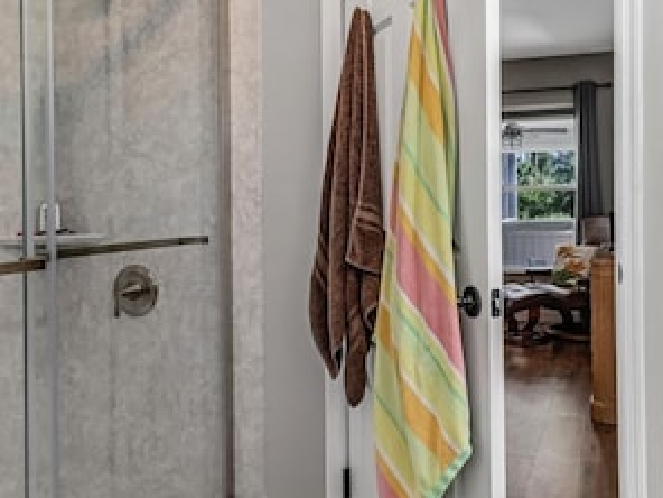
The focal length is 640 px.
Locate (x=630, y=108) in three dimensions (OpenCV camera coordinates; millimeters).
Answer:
(831, -389, 1671)

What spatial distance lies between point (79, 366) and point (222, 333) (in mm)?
464

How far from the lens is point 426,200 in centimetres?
140

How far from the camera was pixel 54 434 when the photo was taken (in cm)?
185

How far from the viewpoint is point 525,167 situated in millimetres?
7409

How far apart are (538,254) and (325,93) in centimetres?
585

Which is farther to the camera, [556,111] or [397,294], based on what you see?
[556,111]

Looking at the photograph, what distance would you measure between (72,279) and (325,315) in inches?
27.7

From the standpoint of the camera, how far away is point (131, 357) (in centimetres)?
214

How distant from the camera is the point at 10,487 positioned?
6.30 ft

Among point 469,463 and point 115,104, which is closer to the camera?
point 469,463

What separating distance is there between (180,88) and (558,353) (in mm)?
3954

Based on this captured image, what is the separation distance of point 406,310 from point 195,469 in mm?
1163

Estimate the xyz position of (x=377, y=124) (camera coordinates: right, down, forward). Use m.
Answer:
(0.13, -0.34, 1.73)

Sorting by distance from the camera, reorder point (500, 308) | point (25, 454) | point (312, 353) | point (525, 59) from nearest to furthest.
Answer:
1. point (500, 308)
2. point (25, 454)
3. point (312, 353)
4. point (525, 59)

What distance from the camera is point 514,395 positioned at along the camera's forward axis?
3932mm

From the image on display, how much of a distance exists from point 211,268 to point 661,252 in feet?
4.69

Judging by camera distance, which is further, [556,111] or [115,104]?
[556,111]

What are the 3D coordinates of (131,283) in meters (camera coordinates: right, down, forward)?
(-0.61, 0.10, 2.10)

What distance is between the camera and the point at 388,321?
59.4 inches

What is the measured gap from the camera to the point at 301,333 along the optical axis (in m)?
2.15

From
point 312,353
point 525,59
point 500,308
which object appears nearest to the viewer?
point 500,308

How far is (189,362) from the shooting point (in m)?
2.22
